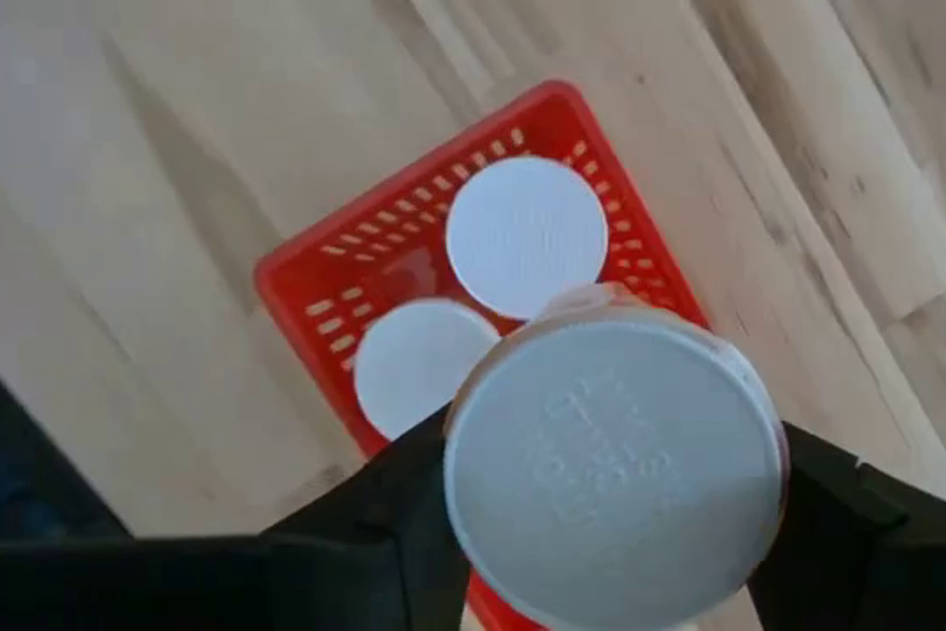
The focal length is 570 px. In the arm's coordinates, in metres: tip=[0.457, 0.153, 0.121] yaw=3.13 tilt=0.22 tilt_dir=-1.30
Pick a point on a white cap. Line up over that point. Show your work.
White cap: pixel (610, 474)
Where the gripper would land: (604, 414)
Error right in the picture ≈ 0.000 m
Error up in the picture ≈ 0.003 m
Picture right, in the arm's axes = (cos(yaw), sin(yaw)) = (cos(3.13), sin(3.13)) = (-1.000, 0.012)
Picture up, in the arm's axes = (-sin(yaw), cos(yaw)) = (-0.012, -1.000)
Move = error right × picture right + error up × picture up = 0.000 × (-1.000, 0.012) + 0.003 × (-0.012, -1.000) = (0.000, -0.003) m
Target = tip + move = (0.457, 0.153) + (0.000, -0.003) = (0.457, 0.150) m
Length of the move = √(0.000² + (-0.003)²) = 0.003 m
Already lined up (within 0.02 m)? 0.003 < 0.02, so yes
